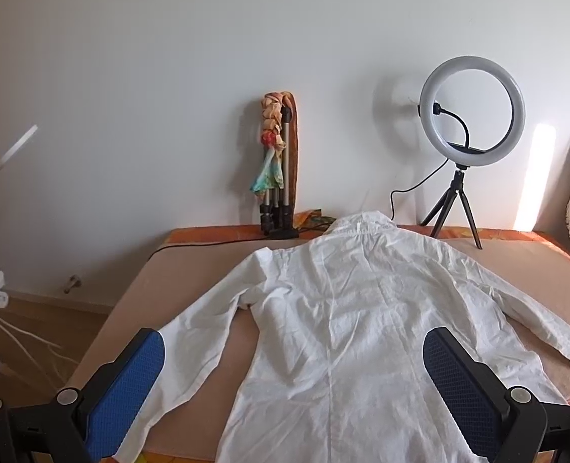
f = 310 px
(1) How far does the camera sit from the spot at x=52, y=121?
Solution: 67.7 cm from the camera.
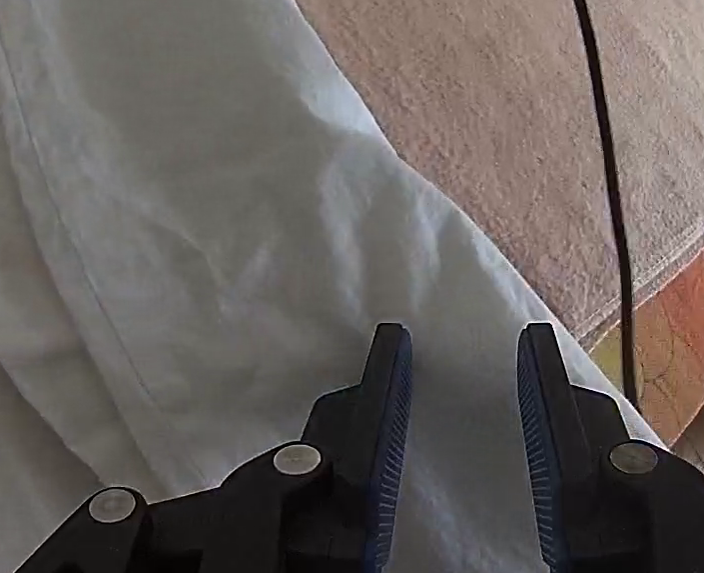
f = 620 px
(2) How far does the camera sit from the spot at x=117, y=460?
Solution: 10.3 cm from the camera.
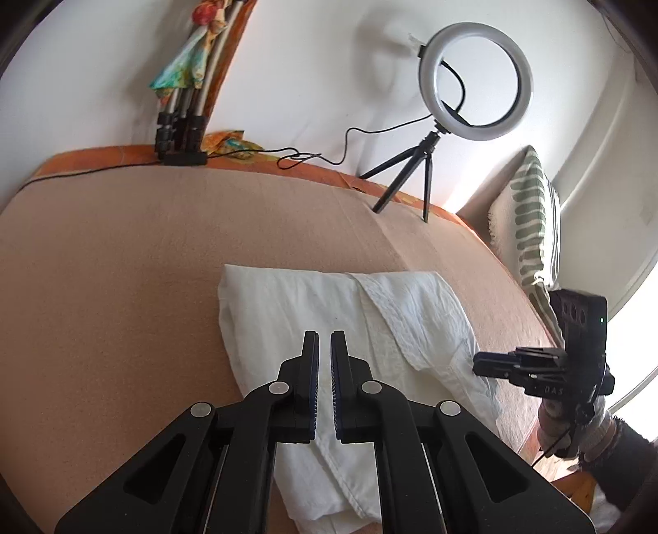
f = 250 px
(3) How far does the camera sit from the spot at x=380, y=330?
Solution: 20.9 cm from the camera.
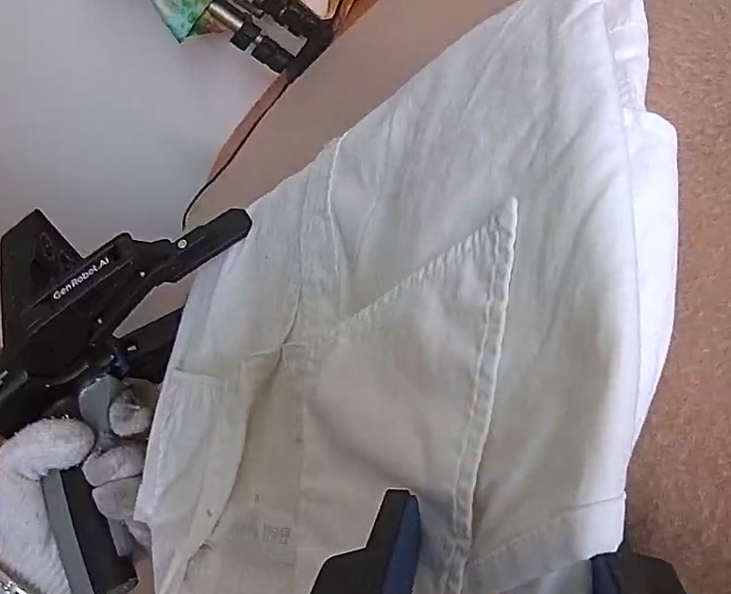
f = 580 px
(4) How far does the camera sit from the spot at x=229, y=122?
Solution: 74.9 cm from the camera.
